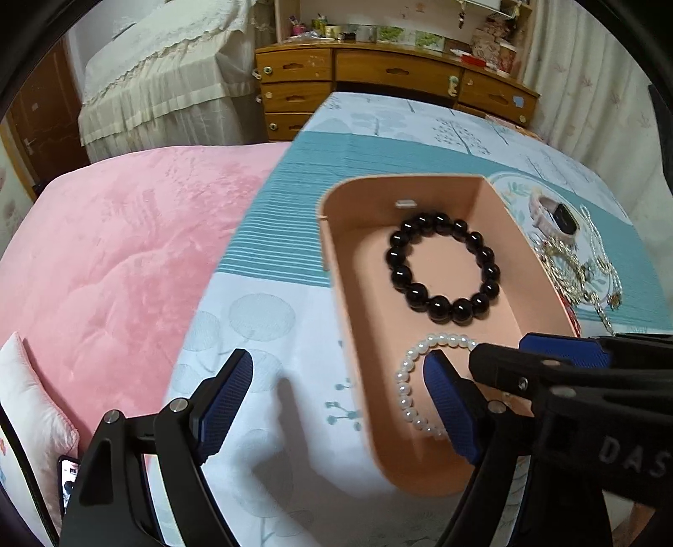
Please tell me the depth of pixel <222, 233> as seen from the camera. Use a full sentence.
Pixel <222, 233> appears at a camera distance of 37.2 cm.

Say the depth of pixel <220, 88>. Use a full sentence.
Relative to the camera, pixel <220, 88> sits at a depth of 78.6 cm.

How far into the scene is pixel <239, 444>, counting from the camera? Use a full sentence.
Pixel <239, 444> lies at roughly 11.6 cm from the camera.

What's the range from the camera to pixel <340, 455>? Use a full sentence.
The estimated depth of pixel <340, 455> from the camera is 11.4 cm.

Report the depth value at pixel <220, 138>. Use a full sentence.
Pixel <220, 138> sits 100.3 cm from the camera.

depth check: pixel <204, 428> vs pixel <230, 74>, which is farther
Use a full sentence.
Between pixel <230, 74> and pixel <204, 428>, the one that lies farther from the camera is pixel <230, 74>.

